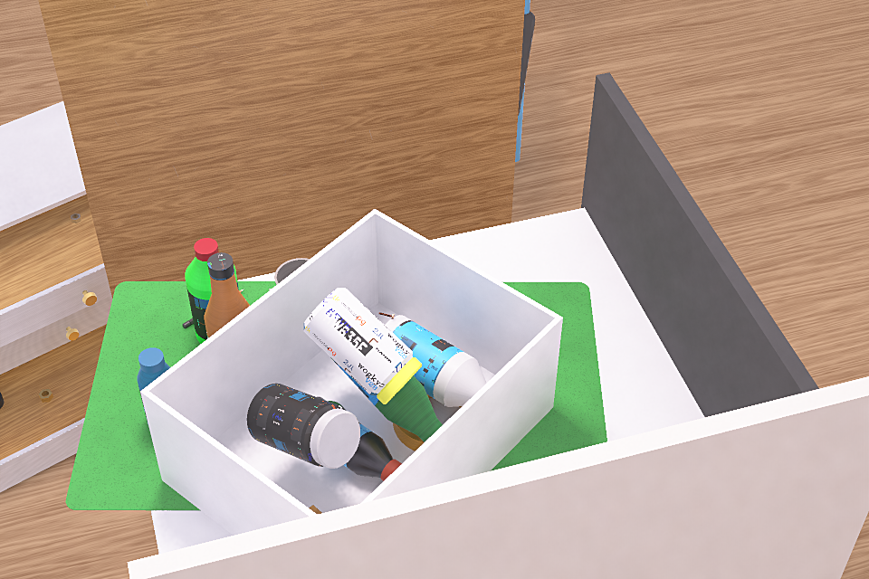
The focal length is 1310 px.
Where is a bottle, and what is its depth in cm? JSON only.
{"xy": [439, 364], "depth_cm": 161.8}
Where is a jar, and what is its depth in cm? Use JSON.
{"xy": [361, 345], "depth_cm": 151.6}
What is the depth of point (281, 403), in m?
1.52
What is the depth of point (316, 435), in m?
1.47
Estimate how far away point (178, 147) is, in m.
2.08
